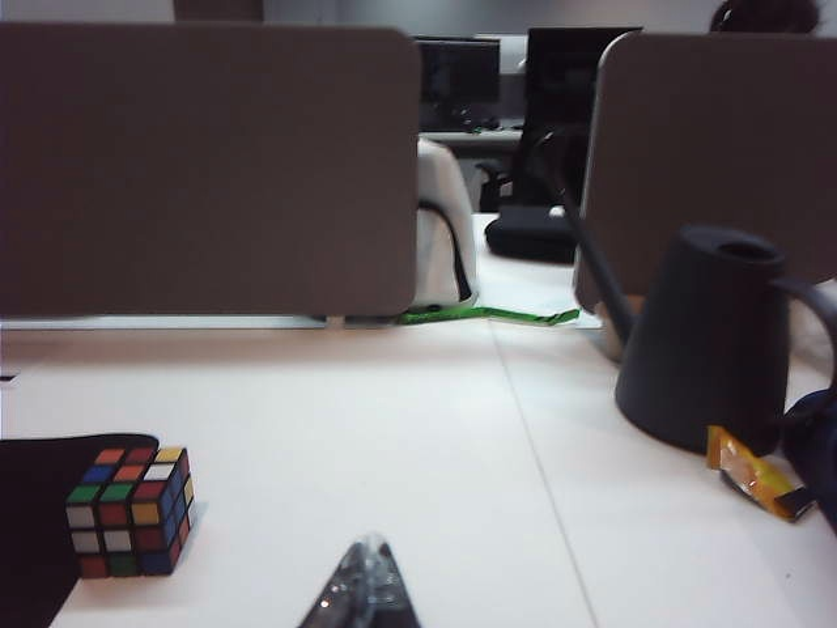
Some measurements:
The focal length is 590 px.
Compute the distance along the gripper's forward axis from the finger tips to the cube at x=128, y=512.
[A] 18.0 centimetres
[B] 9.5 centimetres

[A]

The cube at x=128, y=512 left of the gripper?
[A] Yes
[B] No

[A]

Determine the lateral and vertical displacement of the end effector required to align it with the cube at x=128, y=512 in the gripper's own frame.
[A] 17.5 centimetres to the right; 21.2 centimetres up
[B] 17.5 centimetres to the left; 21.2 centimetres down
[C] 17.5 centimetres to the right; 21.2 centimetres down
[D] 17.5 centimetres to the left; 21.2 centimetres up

[B]

